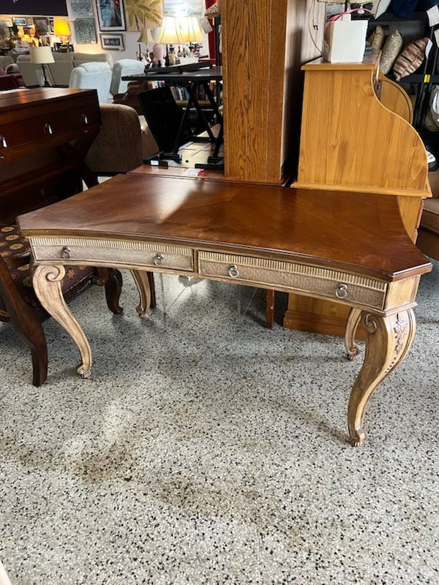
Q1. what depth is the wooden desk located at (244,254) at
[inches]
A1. 76.5 inches

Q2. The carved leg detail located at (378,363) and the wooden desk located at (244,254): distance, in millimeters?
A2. 575 millimeters

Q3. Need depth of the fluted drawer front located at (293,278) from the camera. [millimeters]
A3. 1956 millimeters

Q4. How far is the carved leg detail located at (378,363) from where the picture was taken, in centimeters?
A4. 196.5 centimeters

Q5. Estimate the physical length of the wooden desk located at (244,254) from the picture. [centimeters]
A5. 138.5 centimeters

